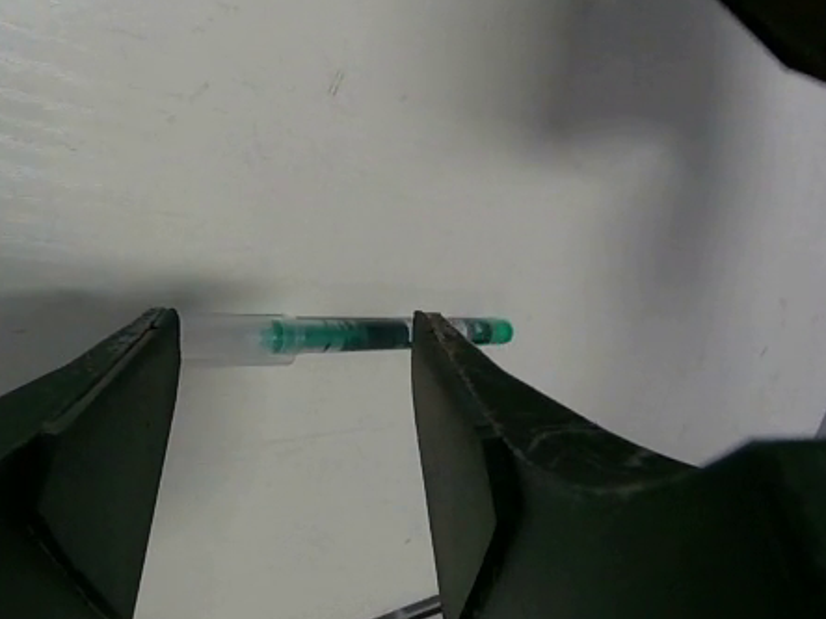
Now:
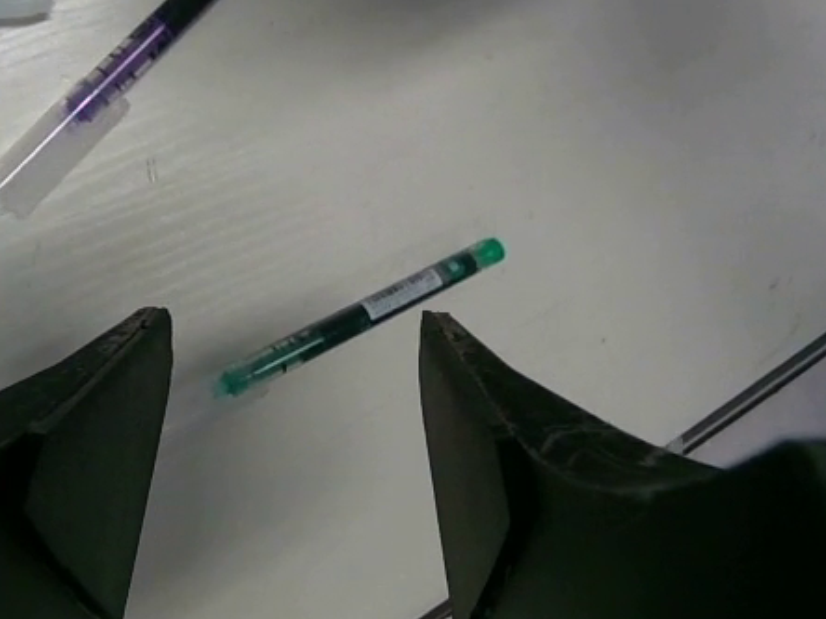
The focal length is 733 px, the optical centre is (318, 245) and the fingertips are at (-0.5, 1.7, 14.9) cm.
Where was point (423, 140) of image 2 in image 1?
[512, 204]
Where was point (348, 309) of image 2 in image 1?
[393, 321]
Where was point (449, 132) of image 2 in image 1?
[529, 210]
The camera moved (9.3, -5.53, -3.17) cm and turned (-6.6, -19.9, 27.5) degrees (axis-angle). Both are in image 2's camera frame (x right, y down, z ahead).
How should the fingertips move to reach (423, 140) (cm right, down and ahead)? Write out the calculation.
Match in image 1: (512, 204)
Lens distortion: small
Corrected for the turn = (512, 204) rotated by (6.6, 19.9, -27.5) degrees = (748, -63)
Parallax in x = 748 − 423 = 325 px
Pixels from centre = 748 − 318 = 430 px
Depth = (focal length × move right − pixels from centre × move ahead) / parallax = (733 × 9.3 − 430 × (-3.17)) / 325 = (6816.9 − (-1363.1)) / 325 = 8180 / 325 = 25.2 cm
Right of the camera = (x − centre x) × depth / focal length = (423 − 318) × 25.2 / 733 = 3.6 cm
Down from the camera = (y − centre y) × depth / focal length = (140 − 245) × 25.2 / 733 = -3.6 cm
From the fingertips = (right, down, depth) − fingertips = (3.6, -3.6, 25.2) − (-0.5, 1.7, 14.9) = (4.1, -5.3, 10.3) cm
Between the fingers? no
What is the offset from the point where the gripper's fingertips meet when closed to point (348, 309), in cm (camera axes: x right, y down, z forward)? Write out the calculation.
Match in image 1: (393, 321)
Lens distortion: small
Corrected for the turn = (393, 321) rotated by (6.6, 19.9, -27.5) degrees = (670, 130)
Parallax in x = 670 − 348 = 322 px
Pixels from centre = 670 − 318 = 352 px
Depth = (focal length × move right − pixels from centre × move ahead) / parallax = (733 × 9.3 − 352 × (-3.17)) / 322 = (6816.9 − (-1115.84)) / 322 = 7932.74 / 322 = 24.6 cm
Right of the camera = (x − centre x) × depth / focal length = (348 − 318) × 24.6 / 733 = 1.0 cm
Down from the camera = (y − centre y) × depth / focal length = (309 − 245) × 24.6 / 733 = 2.1 cm
From the fingertips = (right, down, depth) − fingertips = (1.0, 2.1, 24.6) − (-0.5, 1.7, 14.9) = (1.5, 0.4, 9.7) cm
Between the fingers? no
